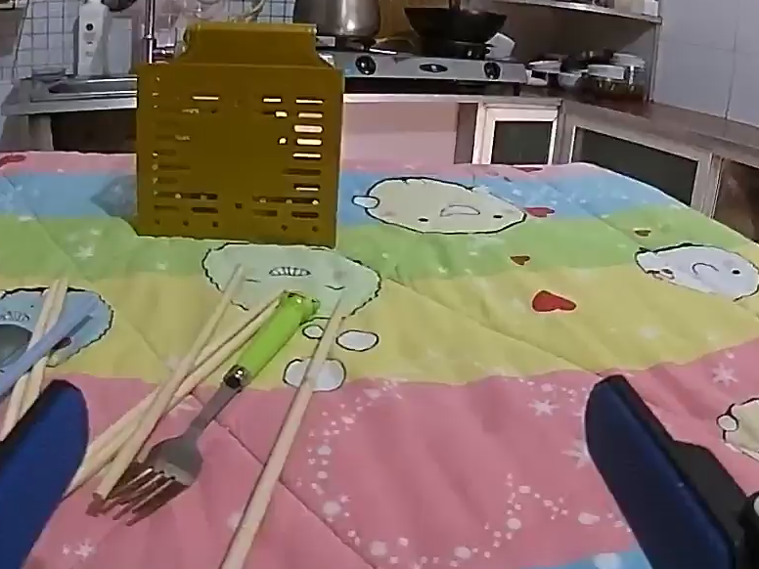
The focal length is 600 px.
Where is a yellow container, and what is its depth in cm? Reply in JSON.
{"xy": [242, 120], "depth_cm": 42.3}
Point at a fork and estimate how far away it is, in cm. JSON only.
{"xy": [171, 464], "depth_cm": 20.7}
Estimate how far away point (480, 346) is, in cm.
30.3
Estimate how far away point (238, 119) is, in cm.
42.3
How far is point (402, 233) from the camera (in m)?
0.46
